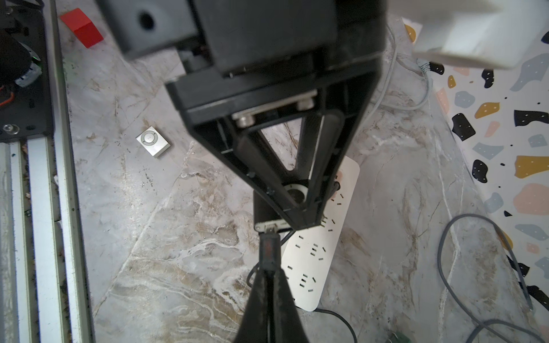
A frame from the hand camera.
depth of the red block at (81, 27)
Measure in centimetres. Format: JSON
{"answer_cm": 28.5}
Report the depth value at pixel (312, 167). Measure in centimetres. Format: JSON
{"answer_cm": 9.1}
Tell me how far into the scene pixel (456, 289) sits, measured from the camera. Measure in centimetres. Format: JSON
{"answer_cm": 35.2}
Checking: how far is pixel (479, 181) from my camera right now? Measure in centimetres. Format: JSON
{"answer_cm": 43.5}
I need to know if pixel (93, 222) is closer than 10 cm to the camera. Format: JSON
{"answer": false}
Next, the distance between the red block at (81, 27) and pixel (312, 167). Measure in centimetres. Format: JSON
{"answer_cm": 40.8}
